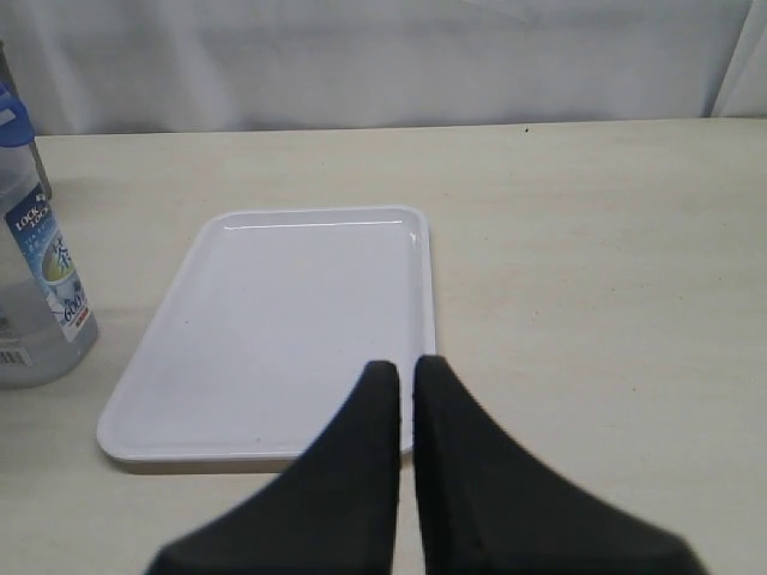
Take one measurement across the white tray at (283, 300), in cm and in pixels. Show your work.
Real size: about 19.4 cm
Opposite edges: (143, 340), (434, 329)
Size in pixels = sqrt((434 - 143)^2 + (340 - 329)^2) = 291 px
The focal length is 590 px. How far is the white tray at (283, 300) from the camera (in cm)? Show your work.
Distance = focal length * real size / size in pixels = 590 * 19.4 / 291 = 39.3 cm
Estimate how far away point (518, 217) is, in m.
0.519
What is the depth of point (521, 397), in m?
0.353
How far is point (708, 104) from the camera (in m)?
0.676
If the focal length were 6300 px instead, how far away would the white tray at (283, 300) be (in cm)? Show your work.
Distance = focal length * real size / size in pixels = 6300 * 19.4 / 291 = 420.0 cm
